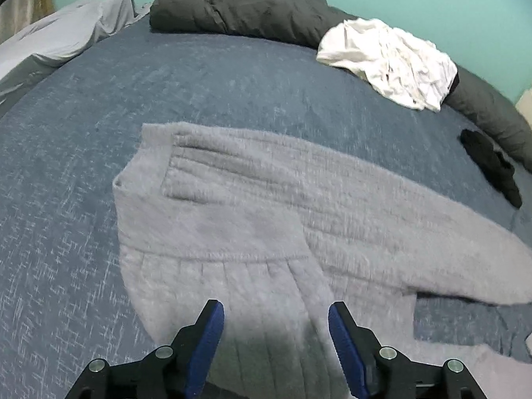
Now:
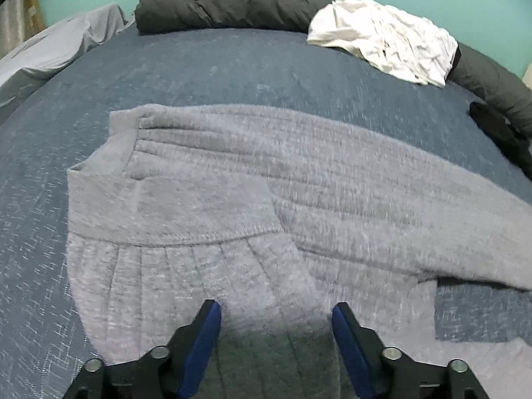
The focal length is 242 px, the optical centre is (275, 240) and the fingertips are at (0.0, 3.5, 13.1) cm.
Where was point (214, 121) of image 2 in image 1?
[245, 148]
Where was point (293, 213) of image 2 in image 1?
[317, 241]
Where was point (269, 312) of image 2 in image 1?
[300, 316]
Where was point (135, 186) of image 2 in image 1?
[191, 210]
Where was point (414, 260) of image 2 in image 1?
[401, 279]
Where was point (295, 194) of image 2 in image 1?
[313, 222]
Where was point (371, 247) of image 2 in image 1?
[371, 269]
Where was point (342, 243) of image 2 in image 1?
[350, 265]
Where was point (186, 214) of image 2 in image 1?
[241, 237]
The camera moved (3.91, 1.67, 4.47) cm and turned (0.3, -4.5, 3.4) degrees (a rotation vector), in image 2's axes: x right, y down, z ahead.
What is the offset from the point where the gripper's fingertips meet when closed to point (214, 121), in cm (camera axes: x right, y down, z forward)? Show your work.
In image 1: (245, 148)
Lens distortion: too large to triangulate
Depth by eye: about 20.1 cm
Right of the camera: about -5.7 cm
Down from the camera: about -11.1 cm
From the fingertips = (right, down, depth) - fingertips = (-5.7, -11.1, 20.1) - (0.0, 3.5, 13.1) = (-5.7, -14.6, 7.0) cm
Would closing now pinch that exact spot? no
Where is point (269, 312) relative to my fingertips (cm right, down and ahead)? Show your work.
In image 1: (300, 316)
Lens distortion: small
With the camera's turn undone = (300, 316) rotated by (-0.3, 4.5, -3.4) degrees = (324, 316)
Parallax in x = 324 - 269 = 55 px
Pixels from centre = 324 - 275 = 49 px
Depth = (focal length * move right - pixels from centre * move ahead) / parallax = (242 * 3.91 - 49 * 4.47) / 55 = (946.22 - 219.03) / 55 = 727.19 / 55 = 13.2 cm
Right of the camera: about -0.3 cm
Down from the camera: about 4.1 cm
From the fingertips = (right, down, depth) - fingertips = (-0.3, 4.1, 13.2) - (0.0, 3.5, 13.1) = (-0.3, 0.6, 0.1) cm
Would closing now pinch that exact spot? yes
